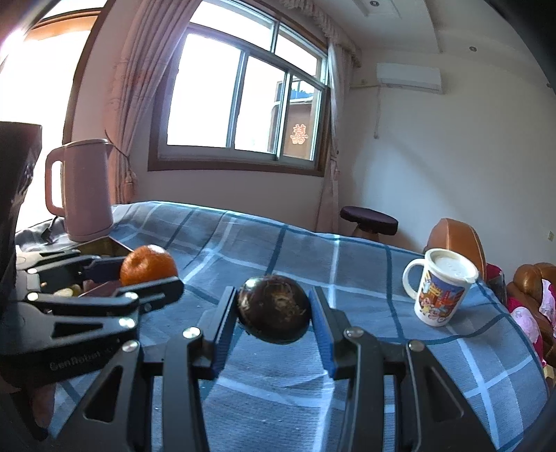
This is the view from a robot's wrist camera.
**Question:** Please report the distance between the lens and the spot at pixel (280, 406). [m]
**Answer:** Approx. 0.137 m

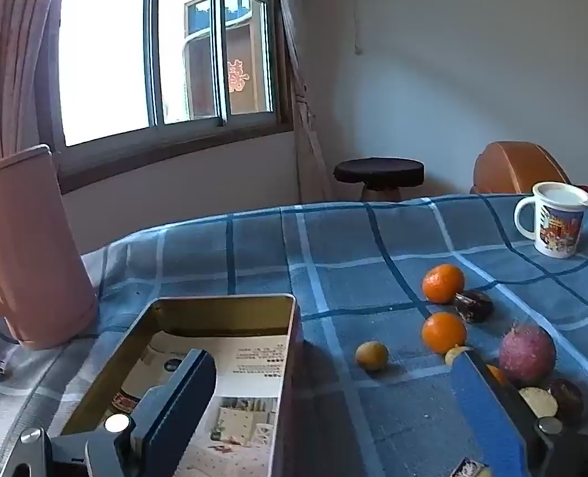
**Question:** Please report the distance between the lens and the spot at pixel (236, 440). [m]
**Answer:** Approx. 0.205 m

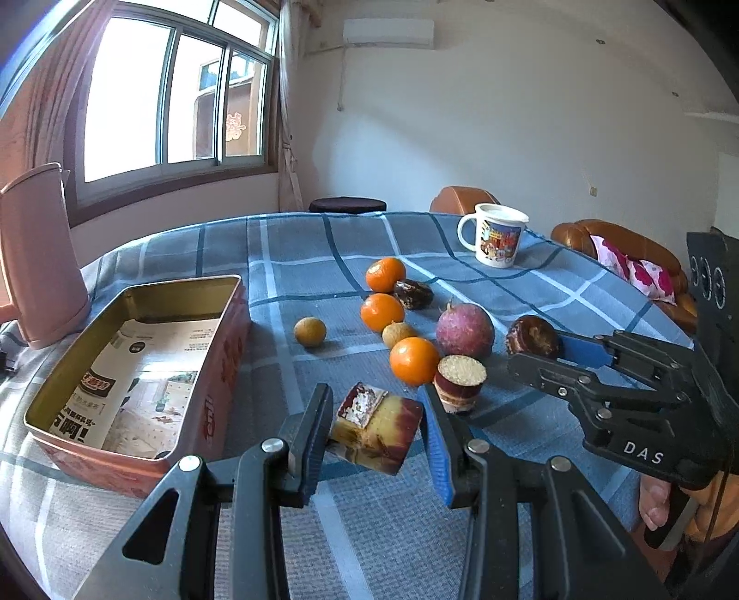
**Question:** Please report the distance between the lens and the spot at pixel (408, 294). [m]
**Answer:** Approx. 0.296 m

